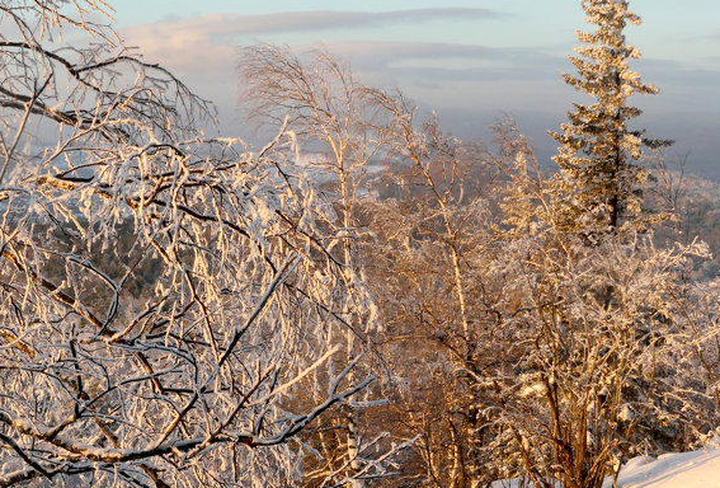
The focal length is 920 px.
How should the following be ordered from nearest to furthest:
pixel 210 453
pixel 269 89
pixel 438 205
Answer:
1. pixel 210 453
2. pixel 269 89
3. pixel 438 205

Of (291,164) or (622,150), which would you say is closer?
(291,164)

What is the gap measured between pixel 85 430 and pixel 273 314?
116 centimetres

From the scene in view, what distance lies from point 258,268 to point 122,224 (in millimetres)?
659

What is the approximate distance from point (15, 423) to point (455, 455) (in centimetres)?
1741

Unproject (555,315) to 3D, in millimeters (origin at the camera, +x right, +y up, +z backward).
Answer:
(2885, -1107, -14368)

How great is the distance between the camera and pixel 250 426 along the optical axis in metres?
3.43

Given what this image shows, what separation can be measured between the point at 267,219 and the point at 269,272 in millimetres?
247

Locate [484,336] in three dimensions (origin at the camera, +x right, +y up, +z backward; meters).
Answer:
(2.52, -1.93, -19.52)

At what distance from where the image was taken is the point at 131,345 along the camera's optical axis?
3.25 meters

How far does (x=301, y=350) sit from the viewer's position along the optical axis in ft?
13.3

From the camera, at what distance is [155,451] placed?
300 centimetres

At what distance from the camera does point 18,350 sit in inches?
145

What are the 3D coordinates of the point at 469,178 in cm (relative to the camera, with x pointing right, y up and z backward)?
(272, 164, -2460)

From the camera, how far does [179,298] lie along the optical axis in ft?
12.2

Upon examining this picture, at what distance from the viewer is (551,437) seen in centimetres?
1112

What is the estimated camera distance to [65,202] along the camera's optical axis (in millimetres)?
3760

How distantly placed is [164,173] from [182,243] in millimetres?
299

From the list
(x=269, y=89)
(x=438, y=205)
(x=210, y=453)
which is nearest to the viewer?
(x=210, y=453)

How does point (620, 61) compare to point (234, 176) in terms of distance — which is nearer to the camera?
point (234, 176)

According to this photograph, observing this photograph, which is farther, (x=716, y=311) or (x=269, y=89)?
(x=716, y=311)

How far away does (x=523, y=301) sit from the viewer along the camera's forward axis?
20340 mm

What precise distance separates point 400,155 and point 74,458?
641 inches
